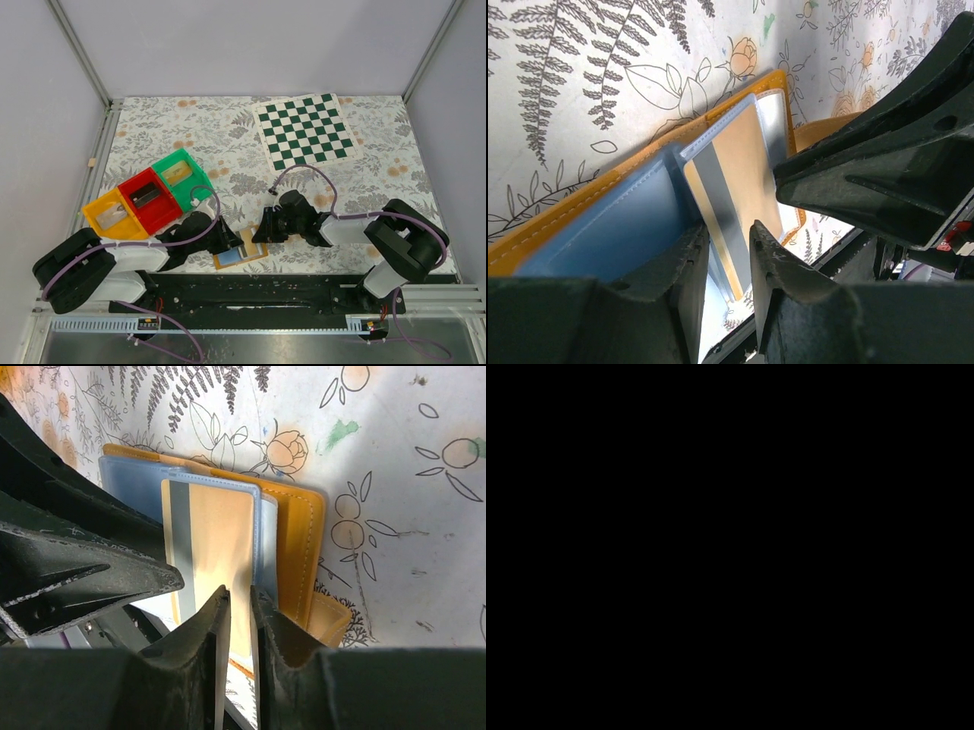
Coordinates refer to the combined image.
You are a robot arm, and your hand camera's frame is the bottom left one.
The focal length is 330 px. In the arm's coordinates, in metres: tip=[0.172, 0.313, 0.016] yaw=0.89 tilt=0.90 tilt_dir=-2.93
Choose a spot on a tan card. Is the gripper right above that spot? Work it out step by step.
Tan card: pixel (218, 543)
Spot straight below the gripper: (240, 591)
Offset right in the picture ~ -0.011 m
Offset up in the picture ~ 0.021 m
Picture right, in the arm's axes = (cos(yaw), sin(yaw)) = (cos(0.89), sin(0.89)) = (0.629, 0.777)
Picture up, in the arm's axes = (-sin(yaw), cos(yaw)) = (-0.777, 0.629)
Move = offset right * picture right + offset up * picture up = -0.011 * (0.629, 0.777) + 0.021 * (-0.777, 0.629) = (-0.023, 0.005) m
New position = tip + move = (0.172, 0.313) + (-0.023, 0.005) = (0.149, 0.318) m
Distance to move = sqrt((-0.023)**2 + 0.005**2) = 0.024 m
Lined up (within 0.02 m)? 0.024 >= 0.02, so no
